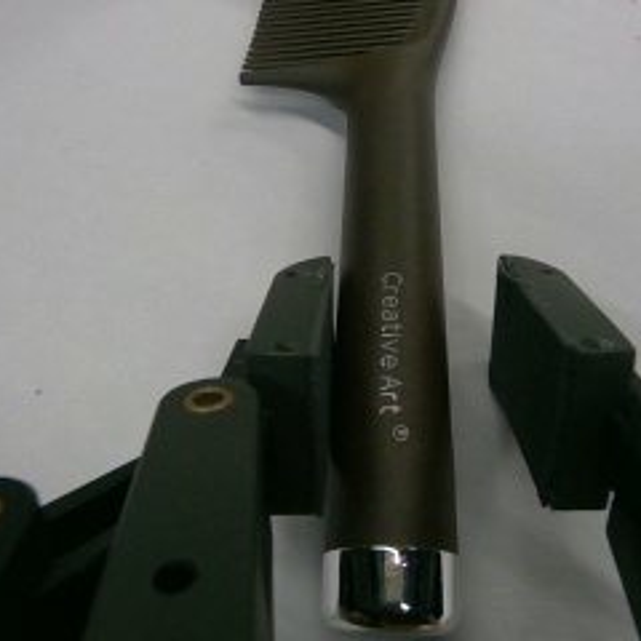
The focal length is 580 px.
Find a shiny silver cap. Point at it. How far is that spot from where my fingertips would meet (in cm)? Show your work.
Where the fingertips would meet: at (418, 354), depth ≈ 11.2 cm
Shiny silver cap: at (388, 583), depth ≈ 7.6 cm
Forward = object depth - fingertip depth = 7.6 - 11.2 = -3.6 cm
Right of the fingertips ≈ -0.7 cm
Down from the fingertips ≈ 2.8 cm
Straight-line distance = √(forward² + right² + down²) = √((-3.6)² + (-0.7)² + 2.8²) = 4.6 cm
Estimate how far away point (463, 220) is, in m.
0.123
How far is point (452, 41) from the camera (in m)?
0.149
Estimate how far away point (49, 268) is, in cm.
12.0
